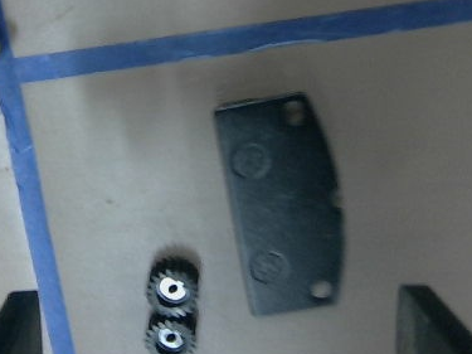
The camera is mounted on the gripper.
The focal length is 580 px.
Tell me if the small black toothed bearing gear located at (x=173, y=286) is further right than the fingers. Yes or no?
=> no
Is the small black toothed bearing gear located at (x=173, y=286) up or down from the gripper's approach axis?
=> down
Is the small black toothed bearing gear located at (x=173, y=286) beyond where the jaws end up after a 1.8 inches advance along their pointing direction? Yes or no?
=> yes
